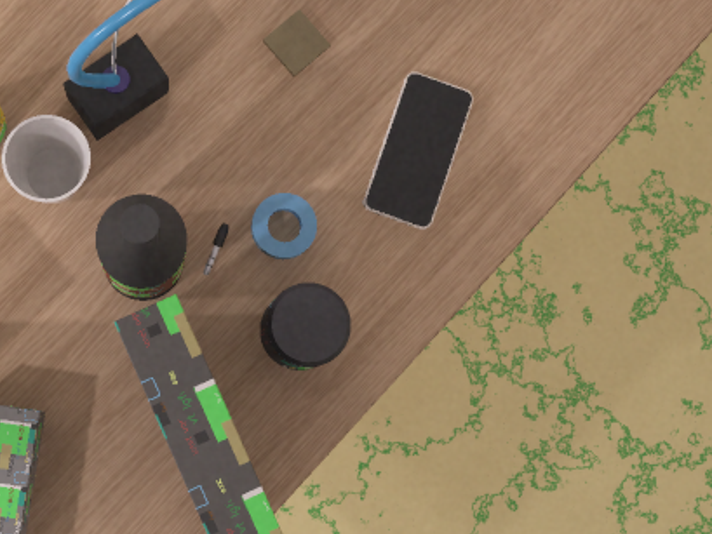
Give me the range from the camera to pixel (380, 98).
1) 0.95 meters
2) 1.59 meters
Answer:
2)
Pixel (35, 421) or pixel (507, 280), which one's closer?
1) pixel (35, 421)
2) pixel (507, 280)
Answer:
1)
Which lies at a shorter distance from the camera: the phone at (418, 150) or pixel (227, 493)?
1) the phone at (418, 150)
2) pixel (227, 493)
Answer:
2)
